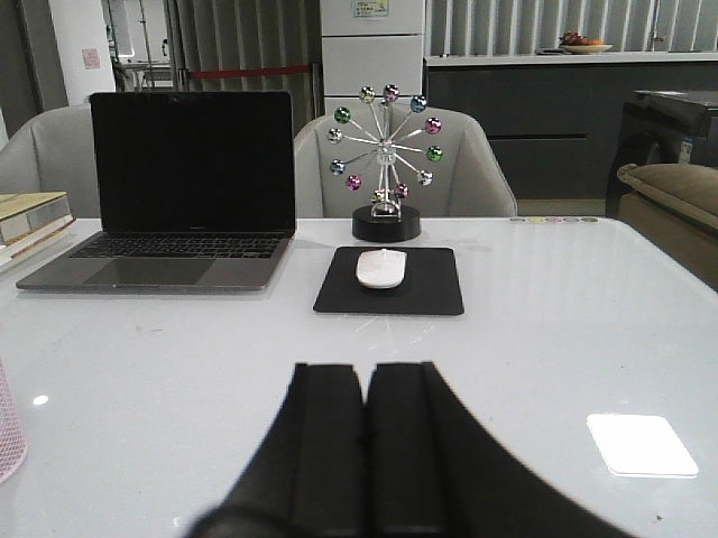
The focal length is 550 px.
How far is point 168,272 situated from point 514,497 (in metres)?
0.663

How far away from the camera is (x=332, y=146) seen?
1.045 m

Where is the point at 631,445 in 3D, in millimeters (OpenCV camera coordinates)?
(196, 135, 397)

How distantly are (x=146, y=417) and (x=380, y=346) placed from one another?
214 millimetres

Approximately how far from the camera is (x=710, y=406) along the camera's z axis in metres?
0.436

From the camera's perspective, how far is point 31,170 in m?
1.176

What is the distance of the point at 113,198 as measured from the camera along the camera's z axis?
847mm

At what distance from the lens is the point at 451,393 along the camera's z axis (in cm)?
10.6

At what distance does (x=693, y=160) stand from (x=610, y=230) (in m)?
1.061

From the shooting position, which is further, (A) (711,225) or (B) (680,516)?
(A) (711,225)

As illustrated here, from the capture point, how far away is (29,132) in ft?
3.861

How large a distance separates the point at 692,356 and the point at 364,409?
0.505 metres

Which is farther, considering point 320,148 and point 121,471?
point 320,148

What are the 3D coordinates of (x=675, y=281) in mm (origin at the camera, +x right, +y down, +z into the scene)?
(377, 31, 657)

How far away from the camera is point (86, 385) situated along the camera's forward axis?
0.483 metres

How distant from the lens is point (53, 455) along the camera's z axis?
15.74 inches

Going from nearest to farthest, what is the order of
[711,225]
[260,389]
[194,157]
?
1. [260,389]
2. [194,157]
3. [711,225]

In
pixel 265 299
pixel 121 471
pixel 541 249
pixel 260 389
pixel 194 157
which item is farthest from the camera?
pixel 194 157

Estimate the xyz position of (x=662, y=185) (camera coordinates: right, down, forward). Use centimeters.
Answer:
(78.7, -18.1, 142.9)

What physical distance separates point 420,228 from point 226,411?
47.6 cm

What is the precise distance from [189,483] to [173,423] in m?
0.071

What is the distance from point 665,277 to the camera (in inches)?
26.43

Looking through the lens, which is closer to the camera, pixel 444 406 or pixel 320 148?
pixel 444 406
